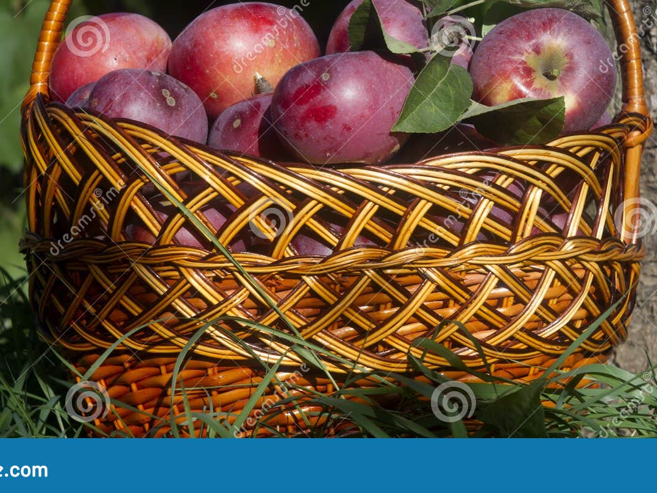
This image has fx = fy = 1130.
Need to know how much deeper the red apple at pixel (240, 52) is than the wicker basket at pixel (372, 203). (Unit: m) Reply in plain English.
About 0.110 meters further away.
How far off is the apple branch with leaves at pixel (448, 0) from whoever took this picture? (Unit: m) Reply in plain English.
That's 0.586 meters.
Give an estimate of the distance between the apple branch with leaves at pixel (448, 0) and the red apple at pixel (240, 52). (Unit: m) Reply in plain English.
~0.119 meters
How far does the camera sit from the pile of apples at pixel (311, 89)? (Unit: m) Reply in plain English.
Estimated at 0.545 meters.
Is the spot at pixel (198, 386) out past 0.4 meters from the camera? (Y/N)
Y
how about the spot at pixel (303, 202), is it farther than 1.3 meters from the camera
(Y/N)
N
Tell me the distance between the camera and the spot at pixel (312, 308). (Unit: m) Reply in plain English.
Somewhere near 0.524 meters.
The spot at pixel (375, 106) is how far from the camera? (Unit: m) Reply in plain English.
Estimated at 0.545 meters.
